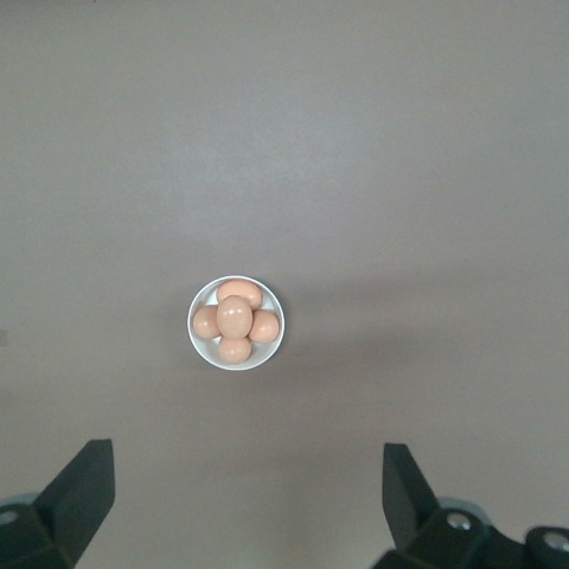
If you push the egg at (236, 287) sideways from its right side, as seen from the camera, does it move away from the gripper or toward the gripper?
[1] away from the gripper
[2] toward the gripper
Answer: 1
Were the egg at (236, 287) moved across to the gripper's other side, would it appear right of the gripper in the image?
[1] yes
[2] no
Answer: 1
